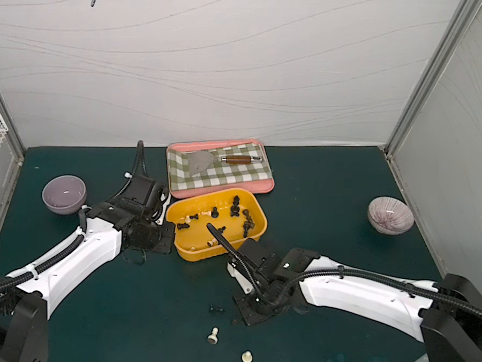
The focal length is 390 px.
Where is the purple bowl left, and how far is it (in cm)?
(65, 194), 107.8 cm
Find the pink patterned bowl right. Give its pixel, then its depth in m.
(387, 215), 1.060 m
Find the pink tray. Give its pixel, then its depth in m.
(193, 169), 1.176 m
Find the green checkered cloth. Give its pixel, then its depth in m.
(216, 174), 1.169 m
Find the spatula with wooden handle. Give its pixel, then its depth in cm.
(198, 161), 119.2 cm
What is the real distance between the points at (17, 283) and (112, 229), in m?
0.164
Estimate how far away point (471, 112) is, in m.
0.934
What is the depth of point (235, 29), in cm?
96.0
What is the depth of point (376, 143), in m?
1.283
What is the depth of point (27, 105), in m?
1.132
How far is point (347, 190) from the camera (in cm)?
115.1
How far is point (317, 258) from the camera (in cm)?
61.6
